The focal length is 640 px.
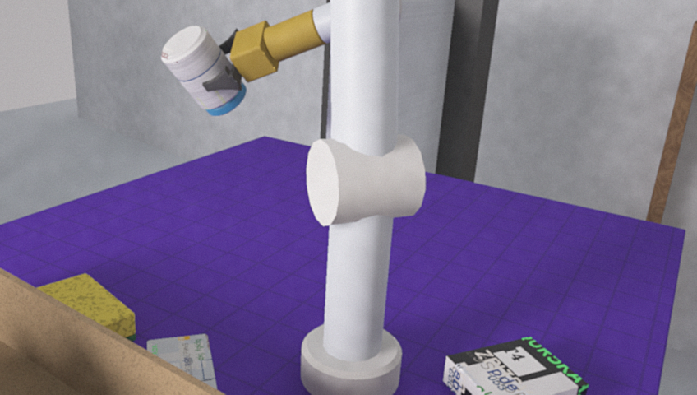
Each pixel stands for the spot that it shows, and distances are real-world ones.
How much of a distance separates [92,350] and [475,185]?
712 millimetres

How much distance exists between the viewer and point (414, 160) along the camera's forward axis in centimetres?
46.8

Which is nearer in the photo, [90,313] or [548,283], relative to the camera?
[90,313]

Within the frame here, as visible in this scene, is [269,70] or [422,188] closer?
[422,188]

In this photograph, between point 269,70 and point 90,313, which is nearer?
point 90,313

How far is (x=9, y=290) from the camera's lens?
53.0 cm

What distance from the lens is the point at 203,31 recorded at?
2.956 feet

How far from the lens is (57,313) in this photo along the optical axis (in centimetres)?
49.2

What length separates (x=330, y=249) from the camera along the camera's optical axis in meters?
0.50

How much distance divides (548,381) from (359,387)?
0.508 ft

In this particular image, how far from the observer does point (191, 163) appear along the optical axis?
106.8cm

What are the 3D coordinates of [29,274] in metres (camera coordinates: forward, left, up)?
(0.685, 0.343, -0.083)

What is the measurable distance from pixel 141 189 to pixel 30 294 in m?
0.44

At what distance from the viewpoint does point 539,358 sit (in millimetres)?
548

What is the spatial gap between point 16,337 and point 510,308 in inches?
18.75

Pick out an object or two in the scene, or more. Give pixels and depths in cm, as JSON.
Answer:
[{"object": "jar", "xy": [200, 67], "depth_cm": 90.0}]

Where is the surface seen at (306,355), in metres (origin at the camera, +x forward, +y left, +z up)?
(0.521, 0.034, -0.129)

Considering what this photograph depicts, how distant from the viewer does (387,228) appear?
48.3 centimetres
